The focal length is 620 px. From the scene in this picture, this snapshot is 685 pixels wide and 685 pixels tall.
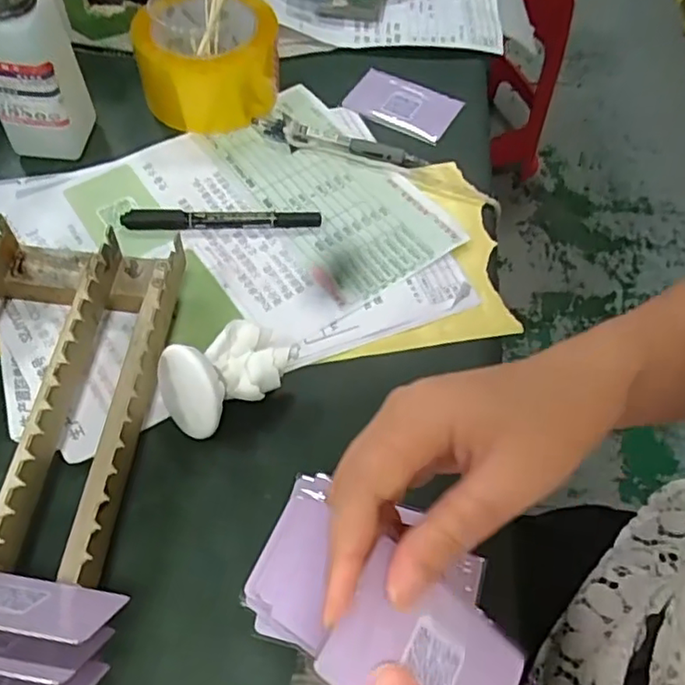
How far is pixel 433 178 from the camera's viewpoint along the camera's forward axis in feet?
1.526

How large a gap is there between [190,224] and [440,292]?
0.177 metres

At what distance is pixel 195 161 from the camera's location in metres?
0.459

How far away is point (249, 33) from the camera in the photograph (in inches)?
19.33

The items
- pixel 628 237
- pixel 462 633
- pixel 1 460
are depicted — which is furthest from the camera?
pixel 628 237

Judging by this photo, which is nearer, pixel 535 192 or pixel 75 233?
pixel 75 233

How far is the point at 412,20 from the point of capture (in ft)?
1.811

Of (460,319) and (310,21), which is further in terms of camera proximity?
(310,21)

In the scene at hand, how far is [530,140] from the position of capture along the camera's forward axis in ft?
4.880

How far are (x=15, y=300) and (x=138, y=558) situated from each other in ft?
0.628

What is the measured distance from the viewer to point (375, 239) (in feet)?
1.412

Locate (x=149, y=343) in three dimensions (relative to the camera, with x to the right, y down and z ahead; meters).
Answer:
(-0.107, 0.001, 0.331)

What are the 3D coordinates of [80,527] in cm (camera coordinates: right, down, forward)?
(-13.2, 9.3, 29.7)

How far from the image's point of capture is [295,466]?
1.124 ft

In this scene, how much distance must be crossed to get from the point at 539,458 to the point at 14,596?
0.217 m

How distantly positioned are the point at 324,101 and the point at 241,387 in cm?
27.7

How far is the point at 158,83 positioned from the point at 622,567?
18.30 inches

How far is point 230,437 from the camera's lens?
13.57 inches

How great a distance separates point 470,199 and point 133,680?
368 mm

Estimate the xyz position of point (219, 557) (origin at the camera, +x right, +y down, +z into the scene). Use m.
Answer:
(-0.064, 0.111, 0.312)

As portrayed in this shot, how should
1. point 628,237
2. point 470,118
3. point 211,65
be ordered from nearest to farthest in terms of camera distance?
point 211,65
point 470,118
point 628,237

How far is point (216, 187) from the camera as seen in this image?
44.5cm
